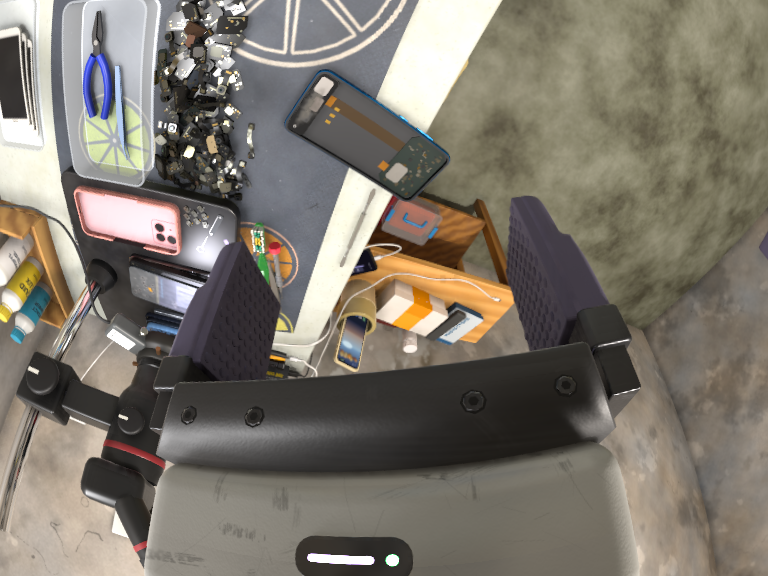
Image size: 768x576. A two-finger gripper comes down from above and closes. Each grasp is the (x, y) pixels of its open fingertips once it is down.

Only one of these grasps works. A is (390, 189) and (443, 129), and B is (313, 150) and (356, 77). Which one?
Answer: B

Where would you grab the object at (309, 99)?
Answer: [[319, 153], [364, 82]]

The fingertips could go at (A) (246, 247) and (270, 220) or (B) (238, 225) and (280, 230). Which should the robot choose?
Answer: A

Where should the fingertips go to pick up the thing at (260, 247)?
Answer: [[258, 214], [260, 255]]

